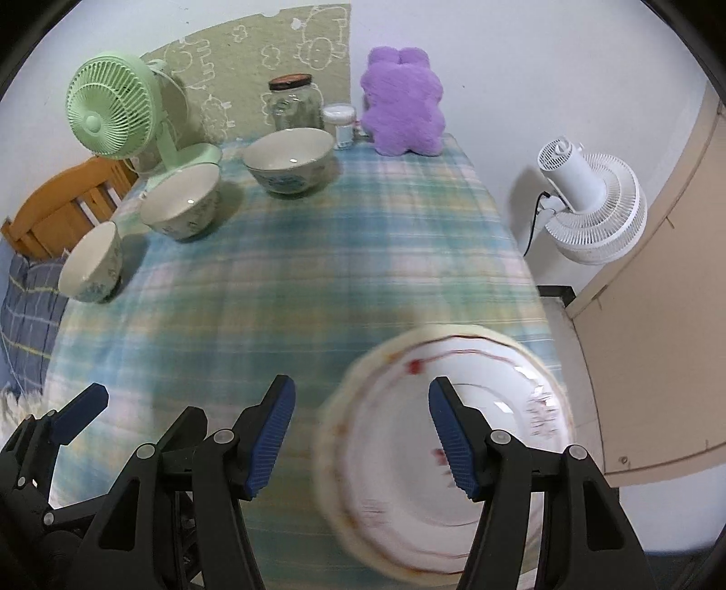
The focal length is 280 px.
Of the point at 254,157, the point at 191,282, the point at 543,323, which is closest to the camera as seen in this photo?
the point at 543,323

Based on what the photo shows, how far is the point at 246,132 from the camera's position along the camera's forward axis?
479 millimetres

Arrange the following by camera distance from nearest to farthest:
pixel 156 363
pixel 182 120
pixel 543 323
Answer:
pixel 156 363
pixel 543 323
pixel 182 120

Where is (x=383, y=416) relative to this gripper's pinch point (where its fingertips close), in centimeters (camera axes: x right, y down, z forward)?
(1.5, 3.7, 5.6)

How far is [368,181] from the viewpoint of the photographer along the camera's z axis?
1.262 ft

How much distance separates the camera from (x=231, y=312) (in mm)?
274

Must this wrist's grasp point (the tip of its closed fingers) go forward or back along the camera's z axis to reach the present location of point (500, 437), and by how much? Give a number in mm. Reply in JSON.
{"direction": "back", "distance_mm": 57}

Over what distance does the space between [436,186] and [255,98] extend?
1.335ft

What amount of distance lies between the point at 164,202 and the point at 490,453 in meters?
0.444

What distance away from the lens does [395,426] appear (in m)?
0.191

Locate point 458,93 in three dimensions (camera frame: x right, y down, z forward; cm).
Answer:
(19.9, -44.5, 42.0)

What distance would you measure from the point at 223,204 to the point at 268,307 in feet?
0.696

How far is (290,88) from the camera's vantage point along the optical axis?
321 mm

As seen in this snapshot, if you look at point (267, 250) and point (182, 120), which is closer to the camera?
point (267, 250)

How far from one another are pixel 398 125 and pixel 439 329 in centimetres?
35.5

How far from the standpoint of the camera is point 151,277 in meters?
0.298

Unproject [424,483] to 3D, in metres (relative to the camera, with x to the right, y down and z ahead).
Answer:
(0.047, 0.127, 0.174)

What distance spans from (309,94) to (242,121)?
0.204m

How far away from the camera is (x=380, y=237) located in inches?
12.80

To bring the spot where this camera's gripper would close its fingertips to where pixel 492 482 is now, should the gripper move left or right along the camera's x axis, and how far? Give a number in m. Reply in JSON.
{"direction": "right", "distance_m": 0.035}

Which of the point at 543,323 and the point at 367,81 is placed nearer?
the point at 543,323

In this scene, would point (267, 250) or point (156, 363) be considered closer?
point (156, 363)

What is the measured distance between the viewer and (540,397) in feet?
0.600

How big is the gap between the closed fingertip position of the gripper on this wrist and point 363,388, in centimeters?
6.6

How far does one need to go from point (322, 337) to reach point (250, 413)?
17.5 cm

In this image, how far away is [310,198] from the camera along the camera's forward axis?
1.196ft

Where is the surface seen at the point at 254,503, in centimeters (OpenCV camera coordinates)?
(-9.0, 16.2, 18.3)
